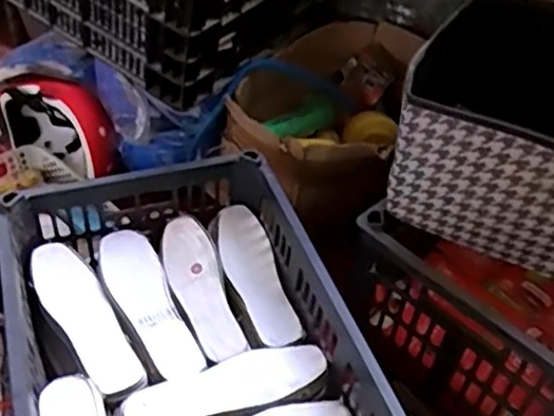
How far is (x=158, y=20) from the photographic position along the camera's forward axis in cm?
85.9

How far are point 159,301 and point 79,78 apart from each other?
51.6 cm

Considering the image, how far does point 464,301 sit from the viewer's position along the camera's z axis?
0.758m

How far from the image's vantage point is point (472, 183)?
74.3 centimetres

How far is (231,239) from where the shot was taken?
911 mm

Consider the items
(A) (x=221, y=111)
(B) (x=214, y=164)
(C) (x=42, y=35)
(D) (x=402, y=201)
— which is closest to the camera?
(D) (x=402, y=201)

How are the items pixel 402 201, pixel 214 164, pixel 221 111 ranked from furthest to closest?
pixel 221 111 → pixel 214 164 → pixel 402 201

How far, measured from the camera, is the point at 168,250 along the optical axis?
0.895 meters

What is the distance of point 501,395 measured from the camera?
0.834 meters

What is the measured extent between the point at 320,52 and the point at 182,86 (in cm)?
31.5

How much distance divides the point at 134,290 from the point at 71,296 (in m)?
0.089

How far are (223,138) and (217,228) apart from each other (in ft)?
0.609

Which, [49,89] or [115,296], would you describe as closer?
[115,296]

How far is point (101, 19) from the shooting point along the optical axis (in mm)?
975

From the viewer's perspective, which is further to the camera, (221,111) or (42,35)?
(42,35)

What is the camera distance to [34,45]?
1138 millimetres

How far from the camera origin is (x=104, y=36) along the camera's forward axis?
99.7 centimetres

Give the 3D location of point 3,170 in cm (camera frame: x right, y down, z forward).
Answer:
(-47.2, -6.5, 115.0)

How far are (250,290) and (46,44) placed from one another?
60.6 centimetres

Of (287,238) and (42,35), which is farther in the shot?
(42,35)

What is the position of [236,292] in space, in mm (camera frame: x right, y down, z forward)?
(-51, 108, 855)

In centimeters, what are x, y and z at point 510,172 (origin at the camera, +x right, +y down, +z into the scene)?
(24.5, -3.7, 71.0)

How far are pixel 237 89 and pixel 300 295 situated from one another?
1.166 ft
